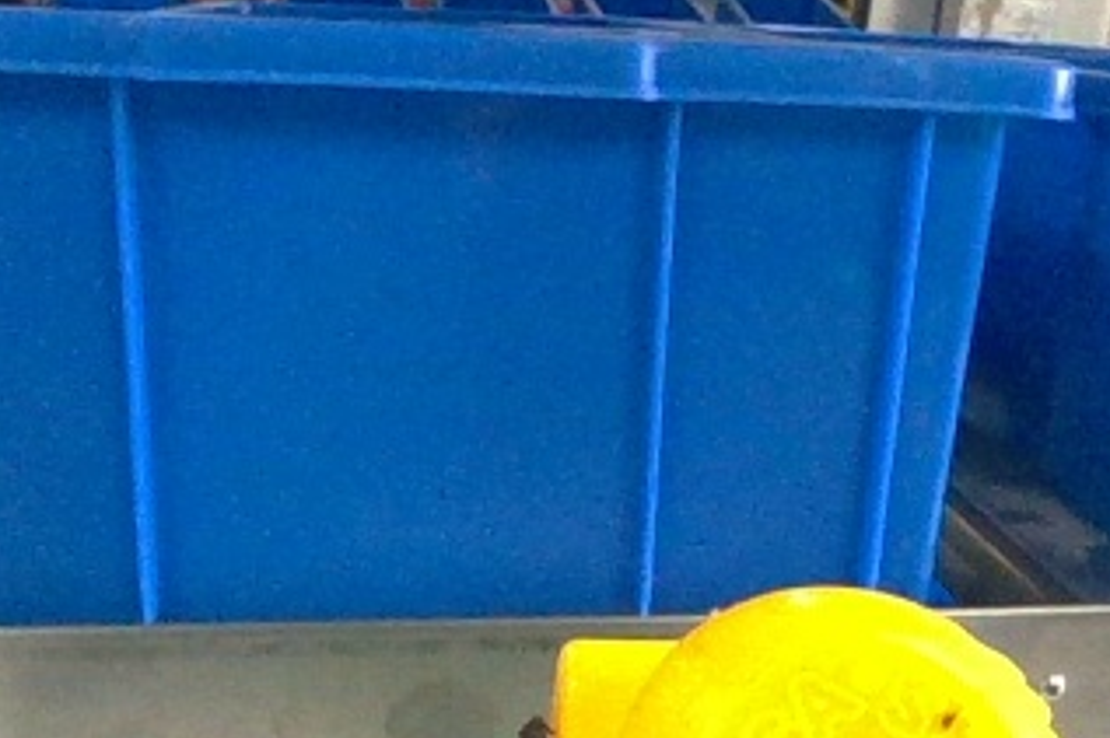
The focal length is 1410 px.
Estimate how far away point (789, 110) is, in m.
0.35
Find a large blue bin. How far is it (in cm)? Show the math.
Position in the image: (383, 320)
Opposite edges: (324, 616), (344, 18)
Apparent span = sqrt((344 - 324)^2 + (616 - 18)^2) = 598 px
Physical span ≈ 15.6 cm
Distance from the camera = focal length * physical span / apparent span = 1410 * 15.6 / 598 = 36.8 cm
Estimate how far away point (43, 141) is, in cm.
32.9
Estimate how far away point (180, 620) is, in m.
0.38
